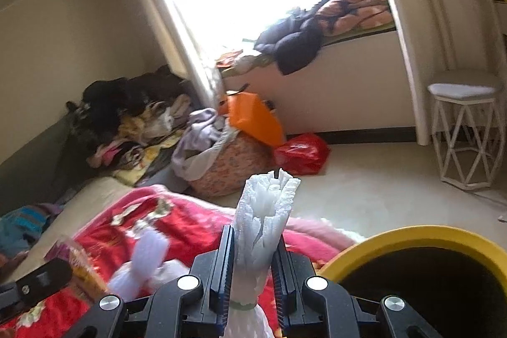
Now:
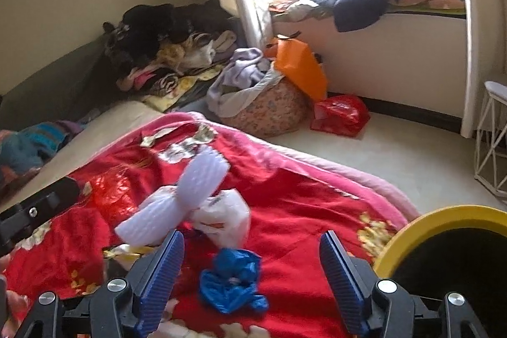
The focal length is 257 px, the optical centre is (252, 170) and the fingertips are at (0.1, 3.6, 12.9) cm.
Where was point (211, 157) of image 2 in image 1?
[152, 235]
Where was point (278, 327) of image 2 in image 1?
out of view
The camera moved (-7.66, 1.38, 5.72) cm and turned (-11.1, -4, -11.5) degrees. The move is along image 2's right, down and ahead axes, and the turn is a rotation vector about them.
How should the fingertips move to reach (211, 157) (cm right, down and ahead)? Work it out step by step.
Match in image 1: (152, 235)
Lens distortion: too large to triangulate
Depth by eye ≈ 28.5 cm
Right of the camera = (x − centre x) × depth ÷ focal length = (211 − 252) × 28.5 ÷ 257 = -4.5 cm
Down from the camera = (y − centre y) × depth ÷ focal length = (157 − 170) × 28.5 ÷ 257 = -1.4 cm
From the fingertips = (right, down, depth) − fingertips = (-4.5, -1.4, 28.5) − (0.1, 3.6, 12.9) = (-4.6, -5.0, 15.6) cm
Between the fingers? no
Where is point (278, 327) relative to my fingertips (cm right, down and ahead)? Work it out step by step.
Match in image 1: out of view, so can't triangulate
Depth by eye ≈ 21.3 cm
Right of the camera ≈ 2.6 cm
Down from the camera ≈ 15.2 cm
From the fingertips = (right, down, depth) − fingertips = (2.6, 15.2, 21.3) − (0.1, 3.6, 12.9) = (2.5, 11.6, 8.4) cm
Between the fingers? no
